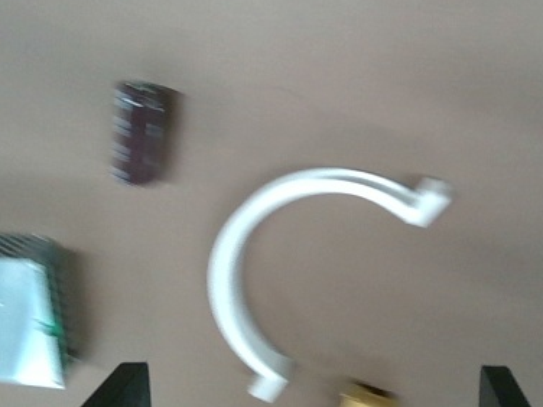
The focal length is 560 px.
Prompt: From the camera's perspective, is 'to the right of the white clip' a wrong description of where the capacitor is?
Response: yes

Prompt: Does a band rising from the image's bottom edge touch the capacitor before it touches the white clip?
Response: no

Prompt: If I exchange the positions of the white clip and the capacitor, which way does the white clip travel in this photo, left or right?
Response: left

